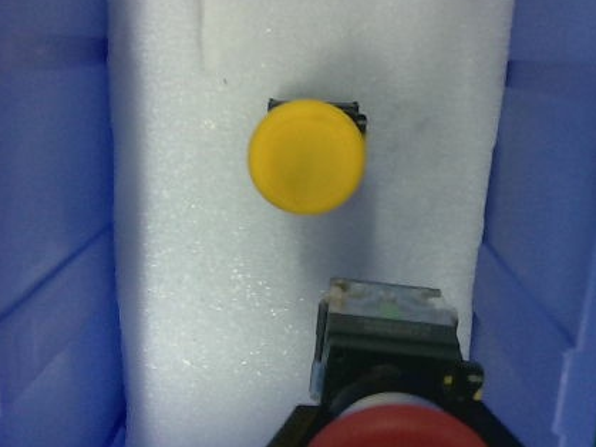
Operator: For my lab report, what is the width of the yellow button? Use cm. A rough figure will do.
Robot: 4
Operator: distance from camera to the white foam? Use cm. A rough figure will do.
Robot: 29
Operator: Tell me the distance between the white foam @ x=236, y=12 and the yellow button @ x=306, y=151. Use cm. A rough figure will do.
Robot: 11
